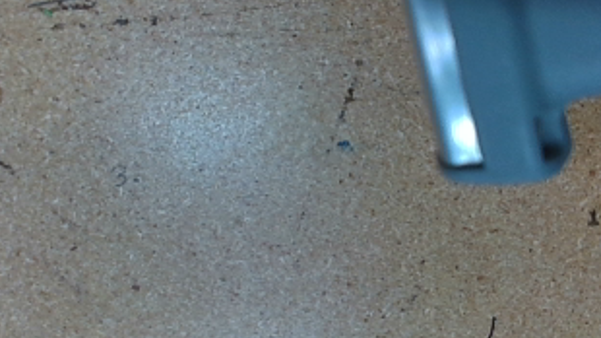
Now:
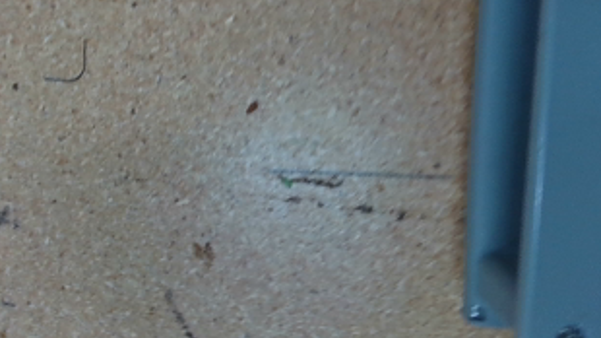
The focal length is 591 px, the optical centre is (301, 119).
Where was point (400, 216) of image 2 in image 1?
[153, 21]
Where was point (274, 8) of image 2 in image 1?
out of view
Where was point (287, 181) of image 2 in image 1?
[48, 11]
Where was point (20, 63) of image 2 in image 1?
out of view
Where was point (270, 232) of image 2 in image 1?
[45, 59]
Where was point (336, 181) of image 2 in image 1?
[90, 3]
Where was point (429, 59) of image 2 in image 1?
out of view
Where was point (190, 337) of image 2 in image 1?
[2, 165]
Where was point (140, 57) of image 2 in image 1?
out of view
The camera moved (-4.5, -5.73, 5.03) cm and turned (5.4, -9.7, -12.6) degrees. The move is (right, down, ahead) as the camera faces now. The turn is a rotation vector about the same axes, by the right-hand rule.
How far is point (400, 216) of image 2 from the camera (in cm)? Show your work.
In image 1: (153, 21)
Lens distortion: small
Without the rotation = (153, 21) rotated by (-5.4, 9.7, 12.6) degrees = (274, 61)
Disparity in y = 61 - 216 = -155 px
Pixels from centre = 61 - 119 = -58 px
Depth = (focal length × move down - pixels from centre × move ahead) / disparity = (591 × (-5.73) - (-58) × 5.03) / (-155) = (-3386.43 - (-291.74)) / (-155) = -3094.69 / (-155) = 20.0 cm
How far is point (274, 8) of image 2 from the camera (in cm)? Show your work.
In image 1: out of view, so can't triangulate
Depth by eye ≈ 19.6 cm
